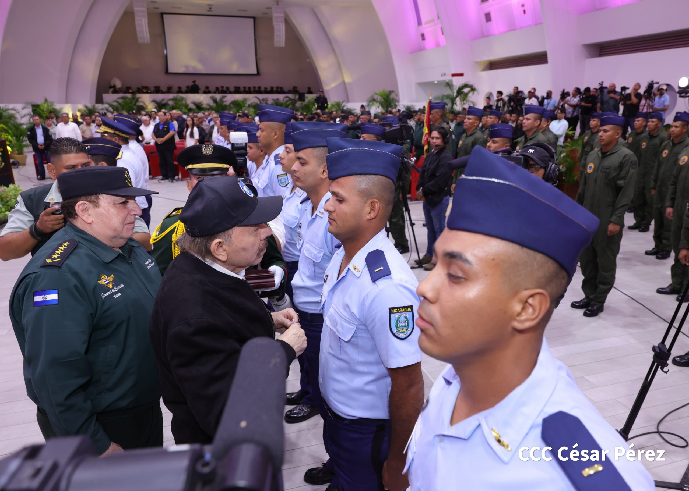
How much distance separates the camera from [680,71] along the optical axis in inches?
480

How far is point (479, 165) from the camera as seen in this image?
973 mm

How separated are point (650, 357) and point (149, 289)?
3.76 metres

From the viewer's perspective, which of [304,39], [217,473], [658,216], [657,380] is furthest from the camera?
[304,39]

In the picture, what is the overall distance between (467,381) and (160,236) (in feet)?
6.65

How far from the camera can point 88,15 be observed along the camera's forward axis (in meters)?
22.9

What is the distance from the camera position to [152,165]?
1361cm

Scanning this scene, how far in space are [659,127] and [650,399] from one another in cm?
576

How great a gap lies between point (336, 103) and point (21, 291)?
74.9 ft

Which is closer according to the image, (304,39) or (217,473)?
(217,473)

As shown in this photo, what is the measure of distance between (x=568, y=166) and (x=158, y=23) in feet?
92.7

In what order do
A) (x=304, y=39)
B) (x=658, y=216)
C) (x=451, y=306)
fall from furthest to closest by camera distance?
(x=304, y=39) > (x=658, y=216) > (x=451, y=306)

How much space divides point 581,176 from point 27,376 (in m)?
5.01

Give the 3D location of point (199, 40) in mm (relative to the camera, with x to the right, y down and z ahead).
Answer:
(-8971, -12743, 29031)

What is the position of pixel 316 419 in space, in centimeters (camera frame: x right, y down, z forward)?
(-19, 116, 312)

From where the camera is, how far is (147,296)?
75.2 inches

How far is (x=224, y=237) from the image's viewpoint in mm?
1611

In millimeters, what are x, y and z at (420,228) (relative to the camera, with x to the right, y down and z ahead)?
(1308, -298, 8023)

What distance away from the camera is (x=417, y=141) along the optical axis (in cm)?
1010

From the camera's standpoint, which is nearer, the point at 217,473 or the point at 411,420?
the point at 217,473

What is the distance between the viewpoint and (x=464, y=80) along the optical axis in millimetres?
20266

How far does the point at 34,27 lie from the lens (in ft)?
70.7

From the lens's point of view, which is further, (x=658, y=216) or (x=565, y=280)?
(x=658, y=216)
